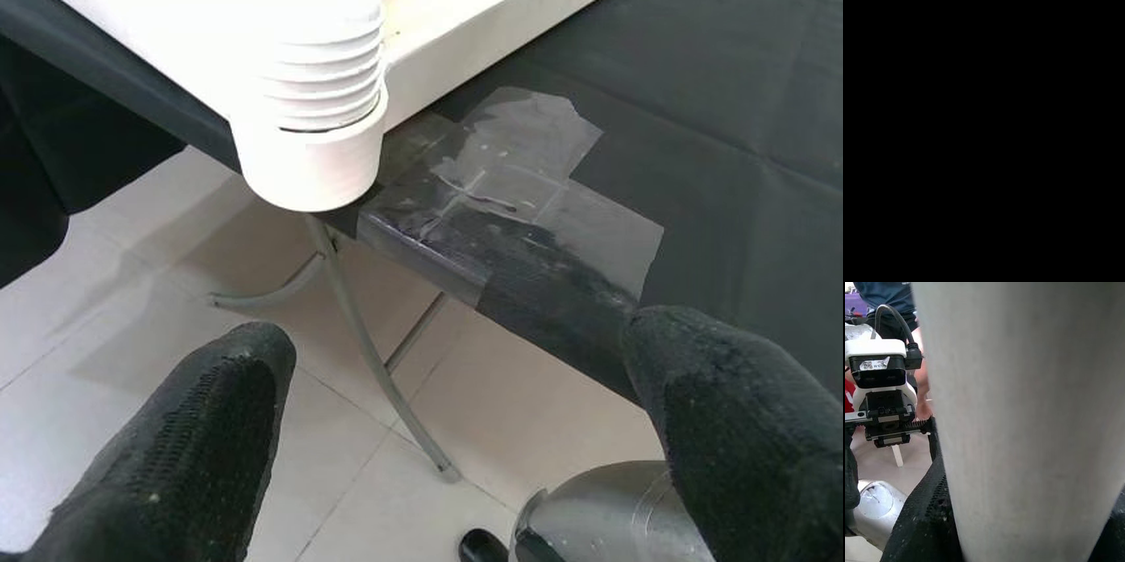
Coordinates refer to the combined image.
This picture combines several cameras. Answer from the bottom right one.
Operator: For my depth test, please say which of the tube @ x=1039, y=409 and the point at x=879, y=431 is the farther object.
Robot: The point at x=879, y=431
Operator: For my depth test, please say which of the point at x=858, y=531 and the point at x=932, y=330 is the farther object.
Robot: The point at x=858, y=531
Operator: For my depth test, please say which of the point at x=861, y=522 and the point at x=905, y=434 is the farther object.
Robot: The point at x=861, y=522
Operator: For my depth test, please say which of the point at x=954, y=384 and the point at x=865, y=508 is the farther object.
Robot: The point at x=865, y=508
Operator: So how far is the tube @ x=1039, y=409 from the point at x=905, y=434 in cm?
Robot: 22.8cm
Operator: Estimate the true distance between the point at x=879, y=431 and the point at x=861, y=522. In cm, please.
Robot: 17.3cm
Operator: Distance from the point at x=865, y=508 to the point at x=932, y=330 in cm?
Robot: 35.6cm
